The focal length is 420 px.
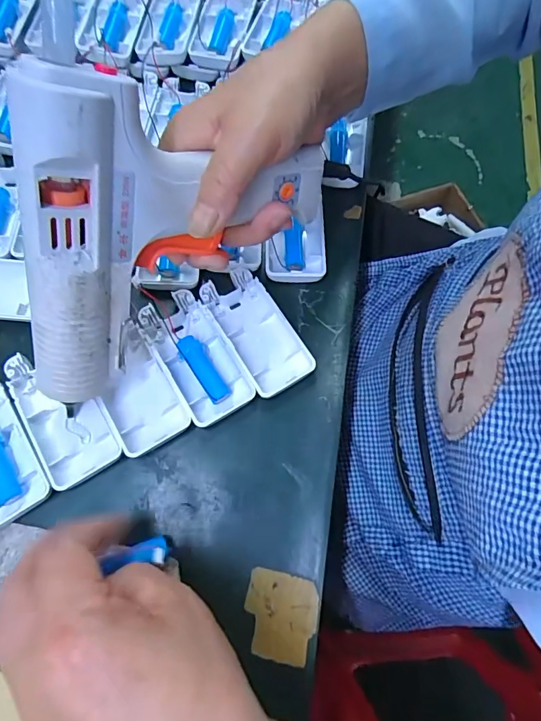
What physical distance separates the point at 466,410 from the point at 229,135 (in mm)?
196

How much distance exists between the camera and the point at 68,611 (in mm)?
164

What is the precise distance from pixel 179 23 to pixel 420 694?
46.87 inches

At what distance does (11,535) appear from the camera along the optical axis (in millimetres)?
259

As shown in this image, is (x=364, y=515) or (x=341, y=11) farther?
(x=364, y=515)

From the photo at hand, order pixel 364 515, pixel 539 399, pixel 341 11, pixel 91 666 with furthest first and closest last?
1. pixel 364 515
2. pixel 341 11
3. pixel 539 399
4. pixel 91 666

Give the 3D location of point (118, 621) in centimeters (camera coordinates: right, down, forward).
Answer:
(-5.7, 9.9, 16.6)

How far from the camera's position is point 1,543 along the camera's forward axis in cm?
25.7

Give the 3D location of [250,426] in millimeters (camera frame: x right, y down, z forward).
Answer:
(-13, 43, 280)

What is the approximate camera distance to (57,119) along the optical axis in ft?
0.522

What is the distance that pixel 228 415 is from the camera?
0.280 m

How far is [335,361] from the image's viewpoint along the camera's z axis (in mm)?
299

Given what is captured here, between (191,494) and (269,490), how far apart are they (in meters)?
0.049

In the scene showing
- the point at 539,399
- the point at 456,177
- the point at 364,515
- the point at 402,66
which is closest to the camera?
the point at 539,399

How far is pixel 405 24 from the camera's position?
22.6cm

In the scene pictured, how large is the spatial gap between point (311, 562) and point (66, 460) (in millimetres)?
162

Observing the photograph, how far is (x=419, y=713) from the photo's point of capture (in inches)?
34.23

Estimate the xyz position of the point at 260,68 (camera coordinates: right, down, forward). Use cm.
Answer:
(-0.5, -14.6, 20.7)

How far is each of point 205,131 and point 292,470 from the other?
0.202m

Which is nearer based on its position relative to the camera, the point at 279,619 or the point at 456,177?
the point at 279,619

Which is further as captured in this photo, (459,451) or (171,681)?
(459,451)

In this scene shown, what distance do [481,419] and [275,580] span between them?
152 mm

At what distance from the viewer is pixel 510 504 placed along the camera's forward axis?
0.649 feet
